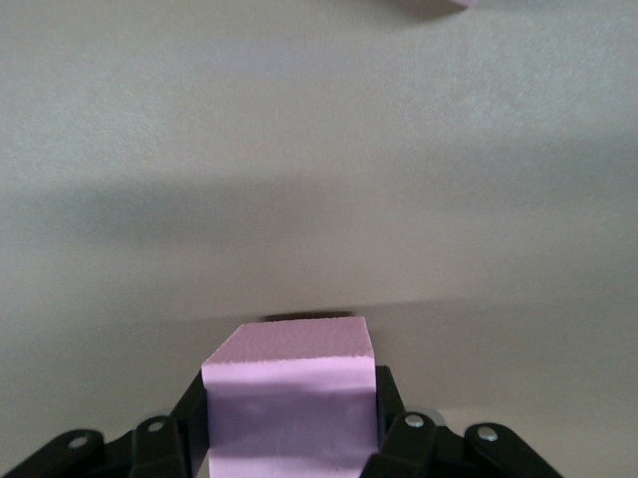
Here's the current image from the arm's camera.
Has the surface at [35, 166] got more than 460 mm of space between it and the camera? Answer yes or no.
no
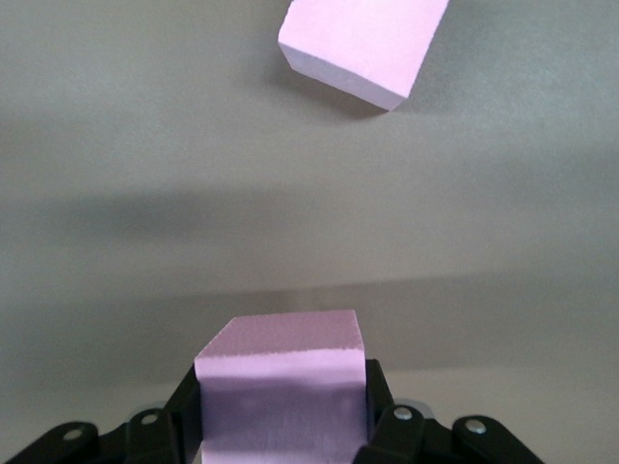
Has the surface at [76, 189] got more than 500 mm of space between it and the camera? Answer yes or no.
no
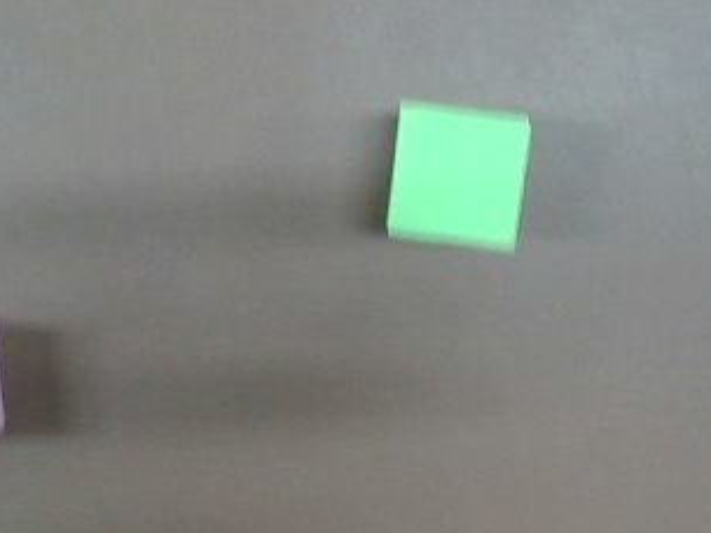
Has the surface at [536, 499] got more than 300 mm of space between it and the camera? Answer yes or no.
yes
